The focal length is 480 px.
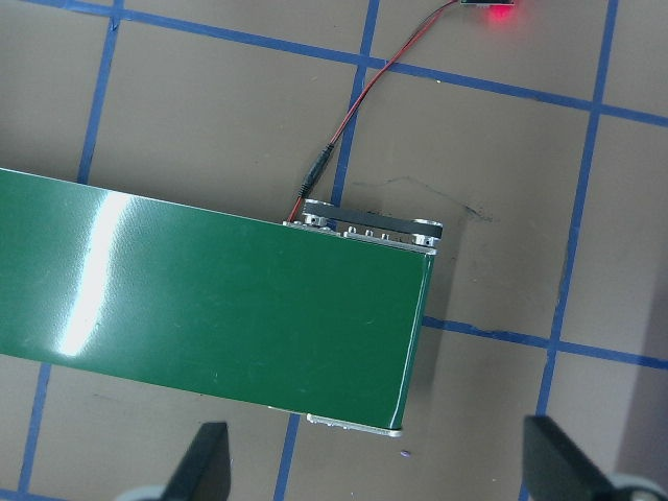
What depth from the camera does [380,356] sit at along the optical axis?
40.4cm

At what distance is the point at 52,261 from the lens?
39.7cm

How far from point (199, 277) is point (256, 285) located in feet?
0.15

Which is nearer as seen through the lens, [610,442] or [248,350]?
[248,350]

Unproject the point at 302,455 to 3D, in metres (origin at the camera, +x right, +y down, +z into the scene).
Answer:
(-0.036, 0.202, 0.474)

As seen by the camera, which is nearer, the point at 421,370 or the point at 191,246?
the point at 191,246

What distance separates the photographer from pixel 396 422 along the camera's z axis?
15.95 inches

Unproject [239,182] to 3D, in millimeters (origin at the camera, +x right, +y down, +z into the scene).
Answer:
(-96, -66, 470)

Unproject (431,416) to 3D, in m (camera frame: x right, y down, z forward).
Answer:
(0.092, 0.166, 0.478)

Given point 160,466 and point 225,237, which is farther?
point 160,466

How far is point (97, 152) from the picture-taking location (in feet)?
1.53

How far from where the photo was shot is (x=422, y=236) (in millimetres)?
407

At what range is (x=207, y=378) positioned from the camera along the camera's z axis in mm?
400

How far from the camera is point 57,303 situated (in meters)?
0.40

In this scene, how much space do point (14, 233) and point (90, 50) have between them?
0.19 metres

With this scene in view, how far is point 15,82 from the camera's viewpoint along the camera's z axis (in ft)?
1.52

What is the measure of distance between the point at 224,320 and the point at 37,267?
6.32 inches

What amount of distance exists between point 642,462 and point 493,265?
0.25m

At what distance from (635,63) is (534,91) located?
0.351ft

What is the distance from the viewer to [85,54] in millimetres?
464

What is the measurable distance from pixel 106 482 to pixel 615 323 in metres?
0.53
